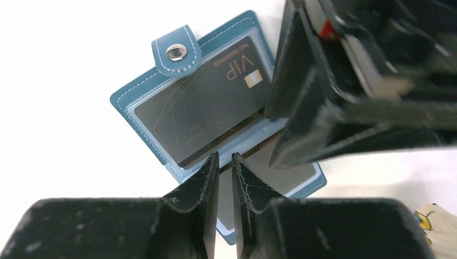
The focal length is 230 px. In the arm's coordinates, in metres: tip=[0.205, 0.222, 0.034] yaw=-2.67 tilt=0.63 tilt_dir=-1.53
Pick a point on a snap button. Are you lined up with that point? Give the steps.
Snap button: pixel (177, 50)
Where the gripper would land if it went straight down: (219, 148)
Gap right in the image ≈ -0.025 m
Gap up in the image ≈ 0.065 m
Image right, in the arm's axes = (cos(yaw), sin(yaw)) = (cos(-2.67), sin(-2.67)) = (-0.891, -0.454)
Image up, in the arm's axes = (-sin(yaw), cos(yaw)) = (0.454, -0.891)
Move = gap right × image right + gap up × image up = -0.025 × (-0.891, -0.454) + 0.065 × (0.454, -0.891) = (0.052, -0.047) m
New position = tip + move = (0.205, 0.222) + (0.052, -0.047) = (0.257, 0.175) m
Length of the move = √(0.052² + (-0.047)²) = 0.070 m
Lined up (within 0.02 m)? 0.070 ≥ 0.02, so no
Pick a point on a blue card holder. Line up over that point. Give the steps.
Blue card holder: pixel (156, 102)
Where the gripper would land if it went straight down: (219, 148)
Gap right in the image ≈ -0.039 m
Gap up in the image ≈ 0.034 m
Image right, in the arm's axes = (cos(yaw), sin(yaw)) = (cos(-2.67), sin(-2.67)) = (-0.891, -0.454)
Image up, in the arm's axes = (-sin(yaw), cos(yaw)) = (0.454, -0.891)
Move = gap right × image right + gap up × image up = -0.039 × (-0.891, -0.454) + 0.034 × (0.454, -0.891) = (0.050, -0.013) m
New position = tip + move = (0.205, 0.222) + (0.050, -0.013) = (0.255, 0.209) m
Length of the move = √(0.050² + (-0.013)²) = 0.052 m
Lined up already (within 0.02 m)? 0.052 ≥ 0.02, so no
